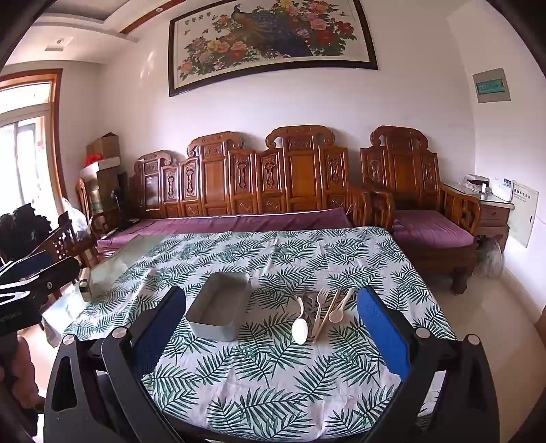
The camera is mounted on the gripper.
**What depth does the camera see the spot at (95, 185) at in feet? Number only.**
4.9

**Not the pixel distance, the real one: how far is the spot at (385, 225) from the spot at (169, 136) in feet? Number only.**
6.2

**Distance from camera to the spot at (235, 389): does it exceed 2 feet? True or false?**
False

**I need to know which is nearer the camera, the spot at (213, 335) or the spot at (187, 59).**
spot at (213, 335)

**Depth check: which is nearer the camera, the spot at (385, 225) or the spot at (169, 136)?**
spot at (385, 225)

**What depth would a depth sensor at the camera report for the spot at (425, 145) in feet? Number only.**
4.1

